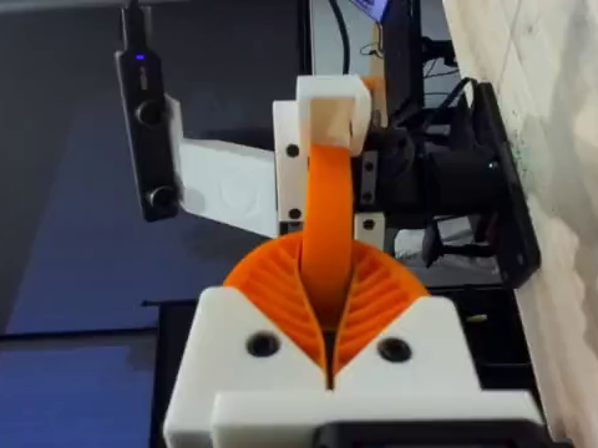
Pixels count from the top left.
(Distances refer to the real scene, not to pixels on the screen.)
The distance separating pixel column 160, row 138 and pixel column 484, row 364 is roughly 50.4 inches.
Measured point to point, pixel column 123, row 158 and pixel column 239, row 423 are 103.2 inches apart.
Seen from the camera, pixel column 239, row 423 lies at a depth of 3.2 inches.
